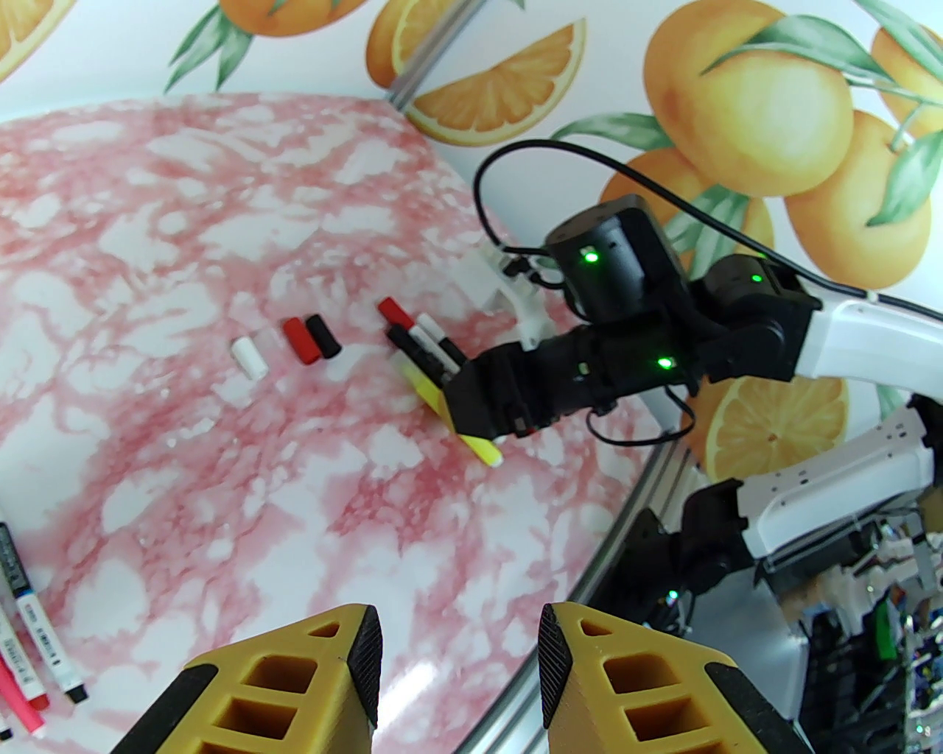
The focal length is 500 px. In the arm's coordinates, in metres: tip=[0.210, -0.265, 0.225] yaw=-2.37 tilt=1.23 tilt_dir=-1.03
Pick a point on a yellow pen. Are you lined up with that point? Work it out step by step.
Yellow pen: pixel (423, 386)
Going straight down, the gripper lands at: (229, 661)
Error right in the picture ≈ 0.125 m
Error up in the picture ≈ 0.252 m
Picture right, in the arm's axes = (cos(yaw), sin(yaw)) = (cos(-2.37), sin(-2.37)) = (-0.717, -0.697)
Picture up, in the arm's axes = (-sin(yaw), cos(yaw)) = (0.697, -0.717)
Move = error right × picture right + error up × picture up = 0.125 × (-0.717, -0.697) + 0.252 × (0.697, -0.717) = (0.086, -0.268) m
New position = tip + move = (0.210, -0.265) + (0.086, -0.268) = (0.296, -0.533) m
Length of the move = √(0.086² + (-0.268)²) = 0.281 m
Lined up (within 0.02 m)? 0.281 ≥ 0.02, so no
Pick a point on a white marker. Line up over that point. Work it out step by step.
White marker: pixel (244, 349)
Going straight down, the gripper lands at: (229, 661)
Error right in the picture ≈ -0.033 m (measured parallel to the ground, though from here the point appears right of the landing spot)
Error up in the picture ≈ 0.212 m
Picture right, in the arm's axes = (cos(yaw), sin(yaw)) = (cos(-2.37), sin(-2.37)) = (-0.717, -0.697)
Picture up, in the arm's axes = (-sin(yaw), cos(yaw)) = (0.697, -0.717)
Move = error right × picture right + error up × picture up = -0.033 × (-0.717, -0.697) + 0.212 × (0.697, -0.717) = (0.171, -0.129) m
New position = tip + move = (0.210, -0.265) + (0.171, -0.129) = (0.381, -0.394) m
Length of the move = √(0.171² + (-0.129)²) = 0.214 m
Lined up before moving (within 0.02 m)? 0.214 ≥ 0.02, so no
